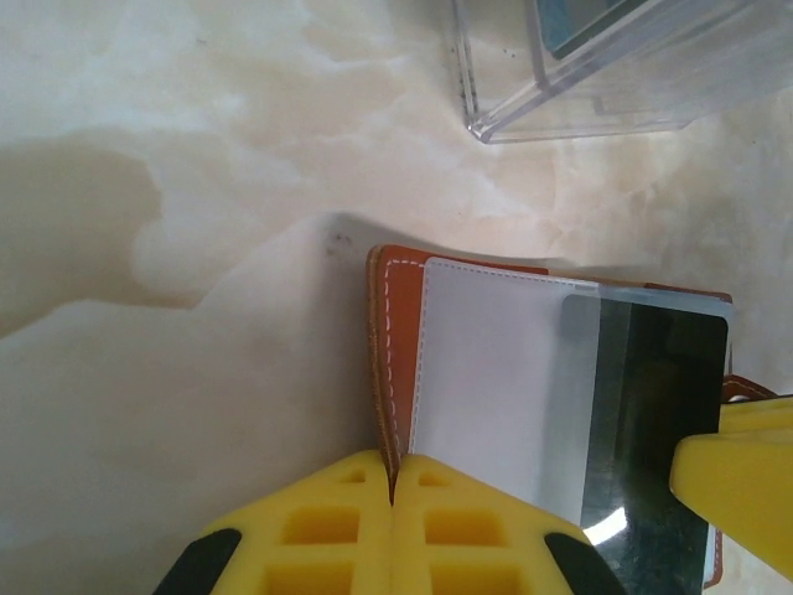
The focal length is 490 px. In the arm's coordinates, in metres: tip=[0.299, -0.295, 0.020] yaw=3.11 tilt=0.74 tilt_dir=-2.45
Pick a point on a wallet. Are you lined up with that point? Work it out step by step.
Wallet: pixel (499, 360)
Going straight down, the gripper lands at: (371, 468)
Gap right in the picture ≈ 0.029 m
Gap up in the picture ≈ 0.022 m
Picture right, in the arm's axes = (cos(yaw), sin(yaw)) = (cos(3.11), sin(3.11)) = (-1.000, 0.032)
Picture up, in the arm's axes = (-sin(yaw), cos(yaw)) = (-0.032, -1.000)
Move = gap right × picture right + gap up × picture up = 0.029 × (-1.000, 0.032) + 0.022 × (-0.032, -1.000) = (-0.030, -0.021) m
Target = tip + move = (0.299, -0.295) + (-0.030, -0.021) = (0.269, -0.316) m
Length of the move = √((-0.030)² + (-0.021)²) = 0.037 m
Lined up (within 0.02 m)? 0.037 ≥ 0.02, so no
